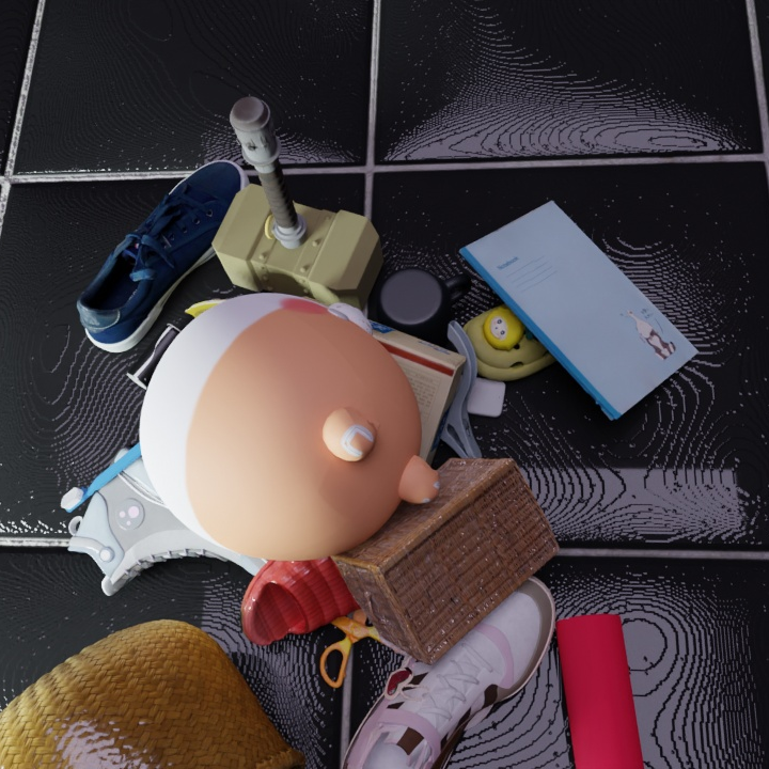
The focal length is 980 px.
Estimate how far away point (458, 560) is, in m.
0.93
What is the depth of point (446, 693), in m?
1.01
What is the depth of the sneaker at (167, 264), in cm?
120.9
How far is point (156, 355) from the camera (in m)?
1.19
